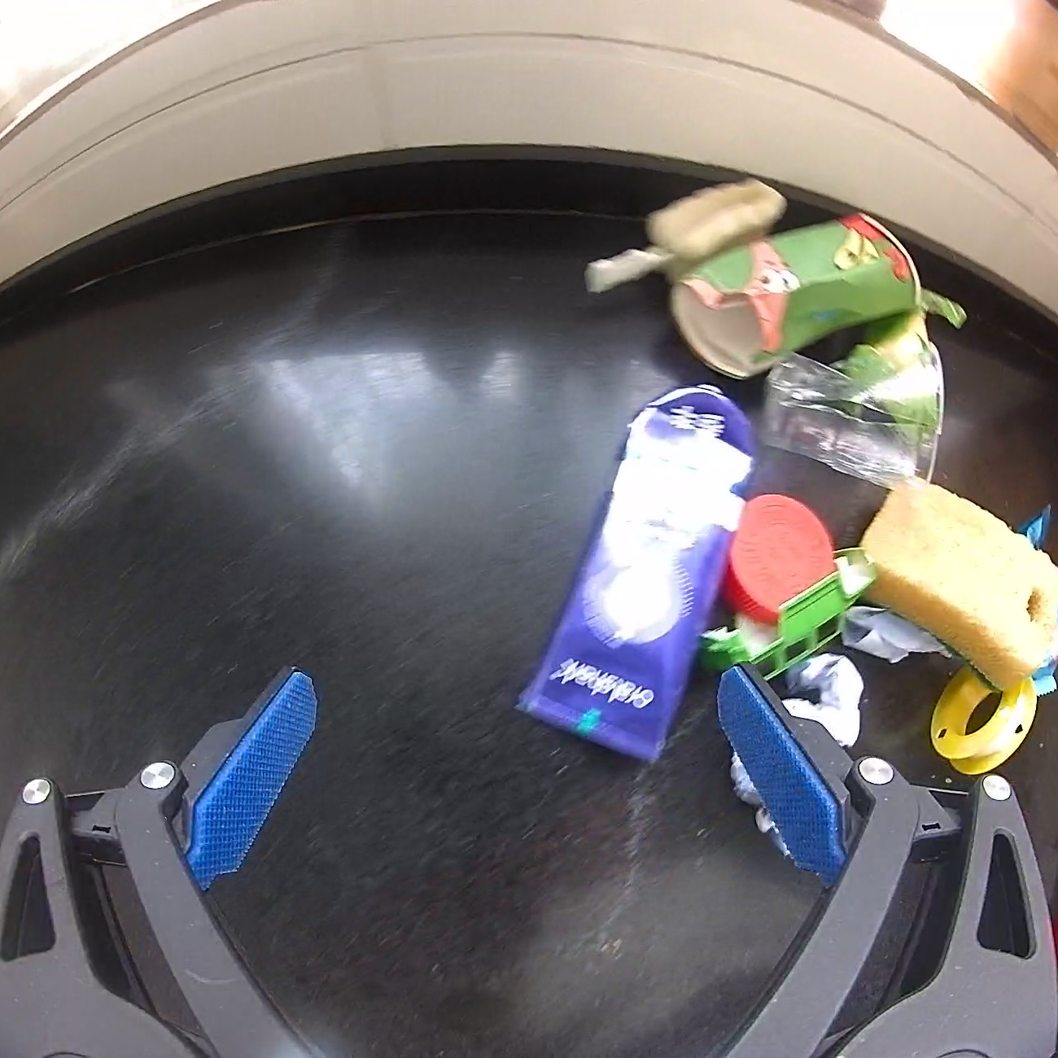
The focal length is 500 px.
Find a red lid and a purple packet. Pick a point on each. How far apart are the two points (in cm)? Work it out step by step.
Red lid: at (783, 553), depth ≈ 18.1 cm
Purple packet: at (611, 677), depth ≈ 17.5 cm
Offset in the image plane ≈ 8.6 cm
Depth offset = 18.1 − 17.5 = 0.6 cm
Straight-line distance = √(offset in the image plane² + depth offset²) = √(8.6² + 0.6²) = 8.6 cm
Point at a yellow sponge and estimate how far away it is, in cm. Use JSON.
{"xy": [941, 556], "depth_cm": 15.8}
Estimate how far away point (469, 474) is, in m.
0.206
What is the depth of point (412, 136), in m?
0.220
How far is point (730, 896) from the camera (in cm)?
15.0
